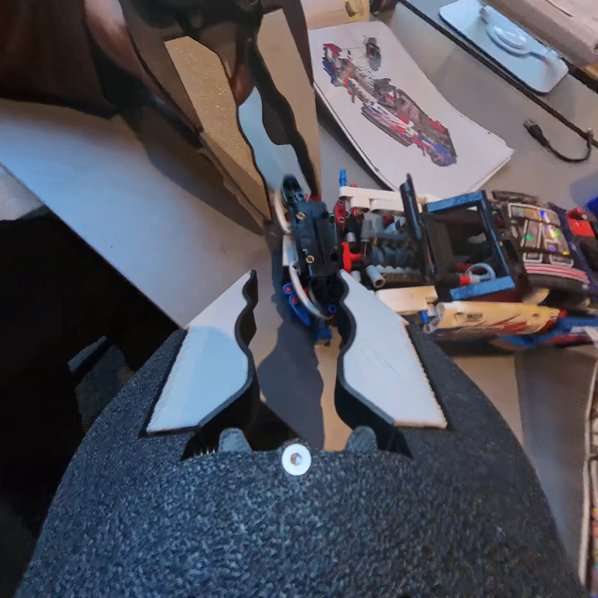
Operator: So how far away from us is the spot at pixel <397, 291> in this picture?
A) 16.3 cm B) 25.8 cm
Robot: A
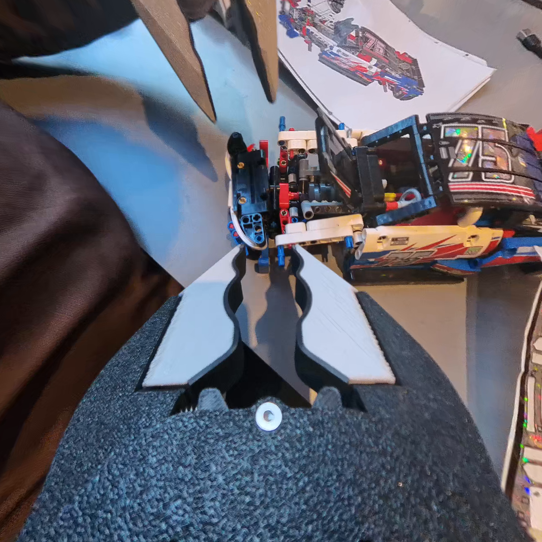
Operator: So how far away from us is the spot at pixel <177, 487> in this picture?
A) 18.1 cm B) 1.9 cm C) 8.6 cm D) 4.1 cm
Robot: D
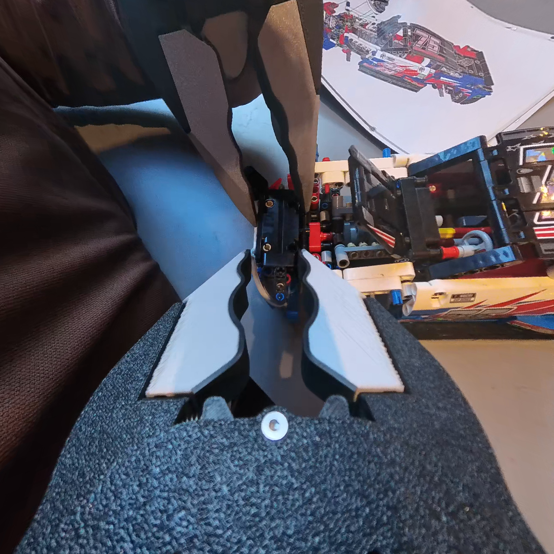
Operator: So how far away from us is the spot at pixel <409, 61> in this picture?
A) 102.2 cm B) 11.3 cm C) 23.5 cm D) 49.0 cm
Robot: C
